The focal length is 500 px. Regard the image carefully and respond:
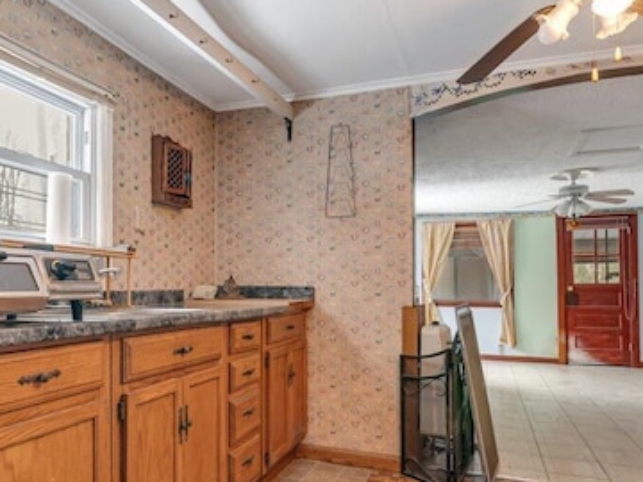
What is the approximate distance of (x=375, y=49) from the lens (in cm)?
275

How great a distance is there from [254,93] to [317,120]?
57cm

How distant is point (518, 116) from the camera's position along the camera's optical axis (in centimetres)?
370

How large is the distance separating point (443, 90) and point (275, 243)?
1.37 metres

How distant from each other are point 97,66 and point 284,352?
174 cm

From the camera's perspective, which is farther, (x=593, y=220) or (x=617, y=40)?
(x=593, y=220)

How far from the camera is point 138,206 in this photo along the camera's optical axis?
2625 millimetres

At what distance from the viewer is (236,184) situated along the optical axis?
11.2 ft

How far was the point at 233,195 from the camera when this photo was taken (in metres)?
3.40

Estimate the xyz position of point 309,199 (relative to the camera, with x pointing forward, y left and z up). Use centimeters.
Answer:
(325, 9, 26)

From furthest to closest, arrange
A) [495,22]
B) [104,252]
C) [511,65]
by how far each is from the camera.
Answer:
1. [511,65]
2. [495,22]
3. [104,252]

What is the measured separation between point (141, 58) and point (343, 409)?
233 cm

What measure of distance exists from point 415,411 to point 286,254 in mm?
1240

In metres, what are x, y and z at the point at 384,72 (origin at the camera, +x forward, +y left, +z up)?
(3.03, -0.35, 0.97)

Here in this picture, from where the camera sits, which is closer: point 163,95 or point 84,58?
point 84,58

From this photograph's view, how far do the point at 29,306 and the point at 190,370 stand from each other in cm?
72

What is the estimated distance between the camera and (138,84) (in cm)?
267

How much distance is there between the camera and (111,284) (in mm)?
2401

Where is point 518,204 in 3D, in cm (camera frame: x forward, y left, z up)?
(705, -262, 47)

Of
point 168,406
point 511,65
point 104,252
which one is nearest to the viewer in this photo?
point 168,406

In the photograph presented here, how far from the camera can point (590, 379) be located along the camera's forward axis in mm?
6186

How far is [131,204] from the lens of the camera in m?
2.57
